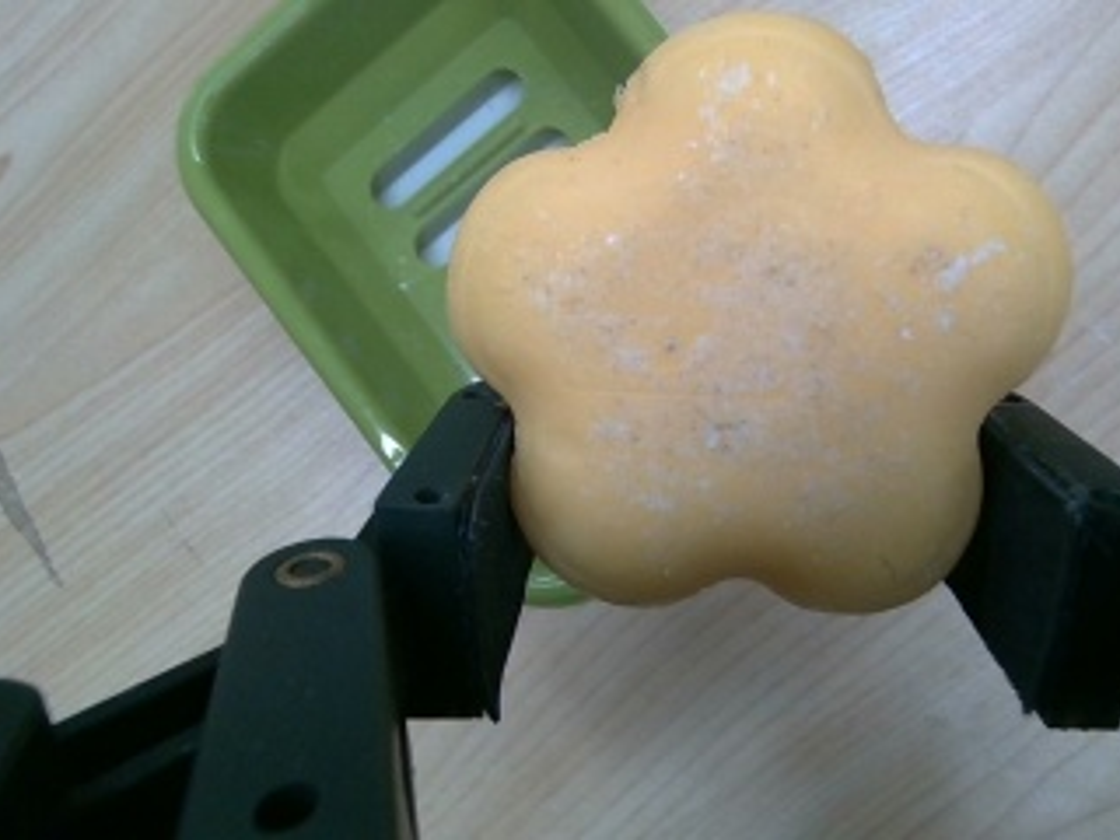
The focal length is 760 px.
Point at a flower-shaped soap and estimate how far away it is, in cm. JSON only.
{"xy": [761, 285], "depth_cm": 7.4}
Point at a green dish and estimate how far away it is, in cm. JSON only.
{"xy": [362, 113], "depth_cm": 16.2}
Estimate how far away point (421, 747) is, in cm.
18.6
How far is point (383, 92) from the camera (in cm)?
16.1
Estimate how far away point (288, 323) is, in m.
0.147
